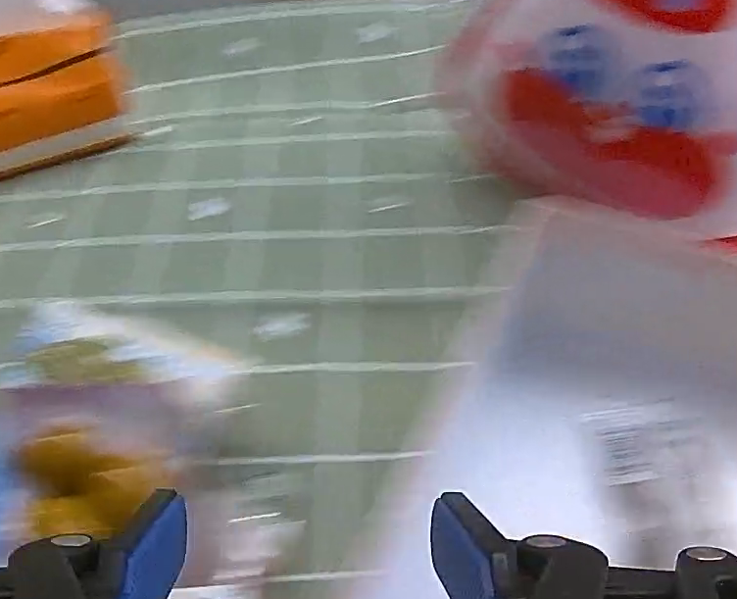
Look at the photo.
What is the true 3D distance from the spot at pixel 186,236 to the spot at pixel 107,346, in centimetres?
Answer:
Approximately 12.8 centimetres.
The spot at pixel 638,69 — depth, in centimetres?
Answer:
Approximately 30.9 centimetres.
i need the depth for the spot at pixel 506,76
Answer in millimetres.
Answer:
Approximately 353 millimetres.
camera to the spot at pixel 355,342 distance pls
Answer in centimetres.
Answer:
Approximately 32.3 centimetres.
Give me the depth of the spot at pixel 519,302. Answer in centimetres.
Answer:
Approximately 29.2 centimetres.
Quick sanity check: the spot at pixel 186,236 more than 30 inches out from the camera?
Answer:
No.
